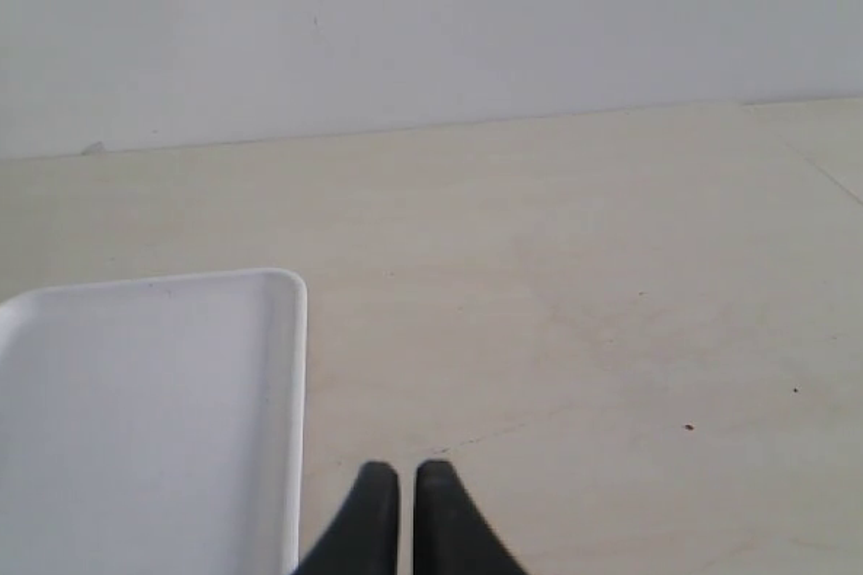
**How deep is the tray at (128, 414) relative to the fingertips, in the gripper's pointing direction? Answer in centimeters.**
23.1

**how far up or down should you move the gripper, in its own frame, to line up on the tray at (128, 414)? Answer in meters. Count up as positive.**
-0.104

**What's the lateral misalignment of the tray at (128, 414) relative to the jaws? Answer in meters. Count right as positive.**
-0.144

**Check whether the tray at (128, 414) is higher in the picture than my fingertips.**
yes

